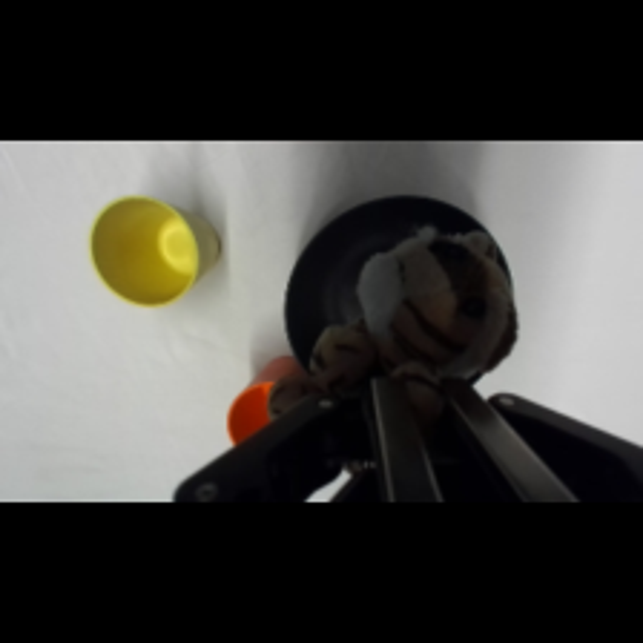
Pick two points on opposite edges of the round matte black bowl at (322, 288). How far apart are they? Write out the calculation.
Real size ≈ 14.2 cm
Edge pixels: (288, 316), (440, 203)
Size in pixels = sqrt((440 - 288)^2 + (316 - 203)^2) = 189 px
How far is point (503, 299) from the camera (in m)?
0.117
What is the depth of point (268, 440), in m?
0.093
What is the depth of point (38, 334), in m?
0.352
